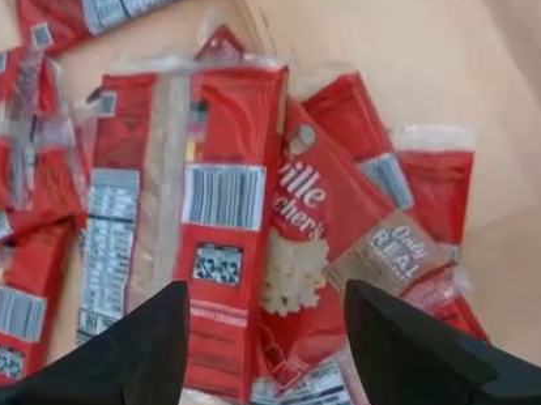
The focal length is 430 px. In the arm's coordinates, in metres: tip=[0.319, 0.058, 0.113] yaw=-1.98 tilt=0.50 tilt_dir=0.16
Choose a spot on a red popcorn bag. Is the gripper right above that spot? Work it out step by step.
Red popcorn bag: pixel (28, 288)
Spot straight below the gripper: (306, 277)
Gap right in the picture ≈ -0.169 m
Gap up in the picture ≈ -0.012 m
Picture right, in the arm's axes = (cos(yaw), sin(yaw)) = (cos(-1.98), sin(-1.98)) = (-0.398, -0.917)
Picture up, in the arm's axes = (-sin(yaw), cos(yaw)) = (0.917, -0.398)
Move = gap right · picture right + gap up · picture up = -0.169 · (-0.398, -0.917) + (-0.012) · (0.917, -0.398) = (0.056, 0.160) m
New position = tip + move = (0.319, 0.058) + (0.056, 0.160) = (0.375, 0.218) m
Length of the move = √(0.056² + 0.160²) = 0.170 m
Lined up (within 0.02 m)? 0.170 ≥ 0.02, so no
